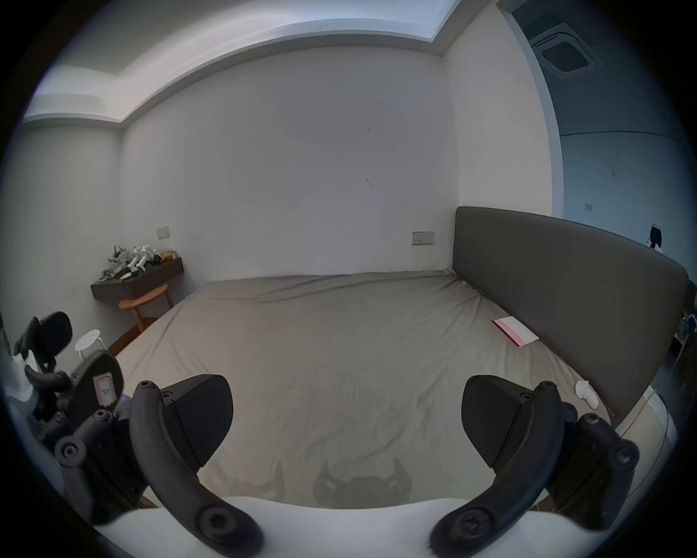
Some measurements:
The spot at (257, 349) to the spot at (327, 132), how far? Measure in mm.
Roughly 1354 mm.
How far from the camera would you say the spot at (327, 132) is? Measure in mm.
Roughly 1152 mm.
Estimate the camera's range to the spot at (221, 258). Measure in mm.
Roughly 1429 mm.
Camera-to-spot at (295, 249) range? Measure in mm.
Roughly 1429 mm.
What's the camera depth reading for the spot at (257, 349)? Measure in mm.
Roughly 727 mm.
